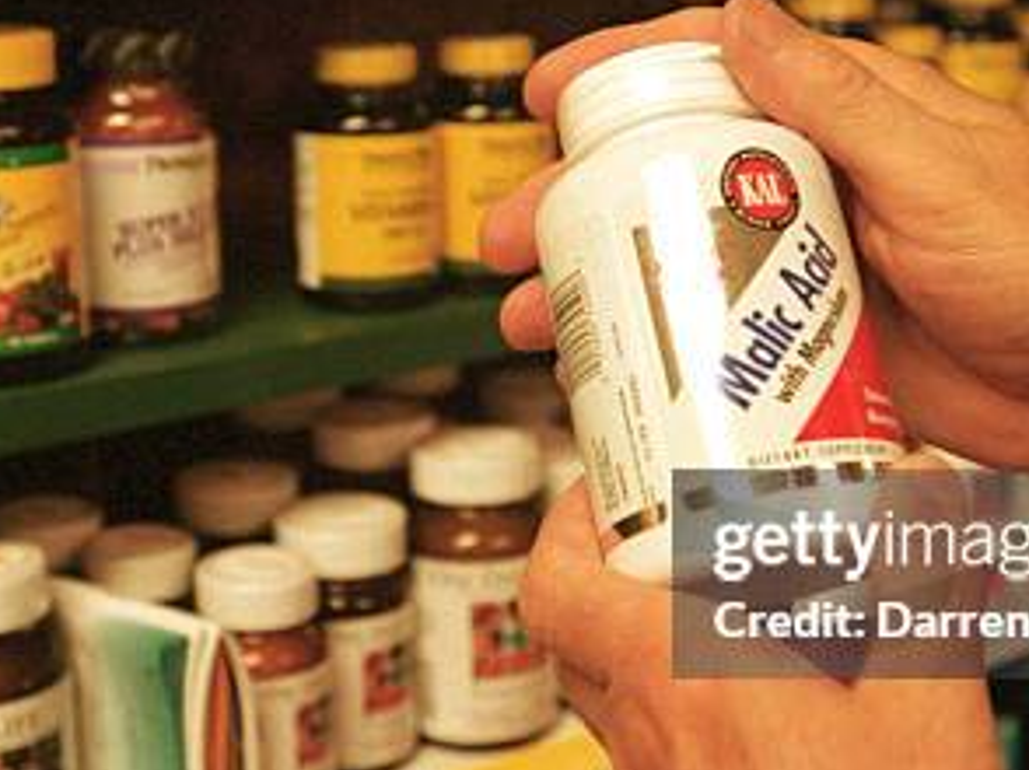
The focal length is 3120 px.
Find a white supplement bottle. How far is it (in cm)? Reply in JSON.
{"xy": [701, 295], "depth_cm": 72.8}
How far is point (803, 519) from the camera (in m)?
0.717
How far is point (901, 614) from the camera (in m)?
0.716
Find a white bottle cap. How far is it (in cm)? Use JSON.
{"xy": [645, 92], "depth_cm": 76.6}
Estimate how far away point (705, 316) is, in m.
0.727
